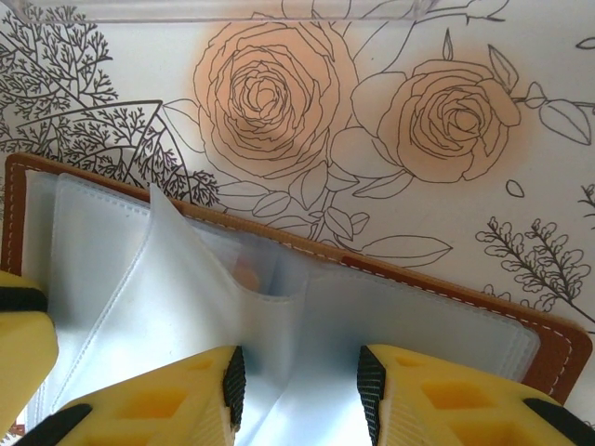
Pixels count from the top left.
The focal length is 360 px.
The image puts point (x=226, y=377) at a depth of 7.6 cm.
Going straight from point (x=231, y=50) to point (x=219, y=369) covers 7.2 cm.
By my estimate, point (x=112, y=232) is 9.7 cm from the camera.
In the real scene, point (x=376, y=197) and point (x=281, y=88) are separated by 3.4 cm, point to point.
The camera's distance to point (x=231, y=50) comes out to 8.6 cm.
